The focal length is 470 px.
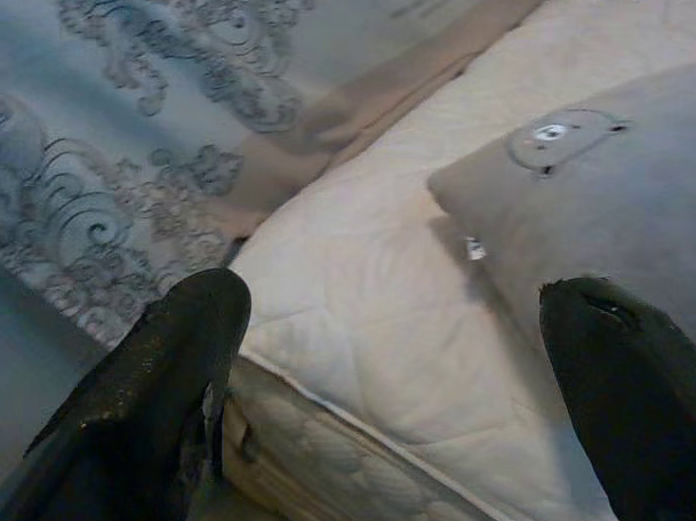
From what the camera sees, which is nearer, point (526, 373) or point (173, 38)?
point (526, 373)

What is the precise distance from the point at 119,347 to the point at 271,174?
529 mm

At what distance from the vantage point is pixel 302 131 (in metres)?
0.61

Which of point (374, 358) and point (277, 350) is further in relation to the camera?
point (277, 350)

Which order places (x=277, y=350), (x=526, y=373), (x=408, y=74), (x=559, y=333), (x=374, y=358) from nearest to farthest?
(x=559, y=333) < (x=526, y=373) < (x=374, y=358) < (x=277, y=350) < (x=408, y=74)

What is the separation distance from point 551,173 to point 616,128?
5.2 cm

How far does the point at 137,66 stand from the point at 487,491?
47.0 cm

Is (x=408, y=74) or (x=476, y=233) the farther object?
(x=408, y=74)

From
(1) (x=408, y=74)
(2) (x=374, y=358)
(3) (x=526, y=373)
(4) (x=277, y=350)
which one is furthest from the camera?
(1) (x=408, y=74)

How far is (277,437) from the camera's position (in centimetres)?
54.9

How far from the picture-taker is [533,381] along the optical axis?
14.26 inches

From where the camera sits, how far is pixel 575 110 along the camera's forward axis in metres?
0.35

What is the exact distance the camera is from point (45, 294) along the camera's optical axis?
40.6cm

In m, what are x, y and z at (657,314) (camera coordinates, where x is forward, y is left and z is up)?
(0.078, -0.052, -0.009)

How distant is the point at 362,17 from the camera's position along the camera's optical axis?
66.1cm

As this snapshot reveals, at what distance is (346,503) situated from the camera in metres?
0.54

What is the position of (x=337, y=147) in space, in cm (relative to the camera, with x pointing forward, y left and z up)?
(67.0, 1.4, 15.9)

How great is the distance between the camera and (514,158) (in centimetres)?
35.6

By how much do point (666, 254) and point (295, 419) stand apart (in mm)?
363

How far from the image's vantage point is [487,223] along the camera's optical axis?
0.36m

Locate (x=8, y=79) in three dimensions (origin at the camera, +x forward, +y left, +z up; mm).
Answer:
(372, 264, 141)

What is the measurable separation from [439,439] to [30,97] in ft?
1.40

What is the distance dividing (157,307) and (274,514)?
2.922ft
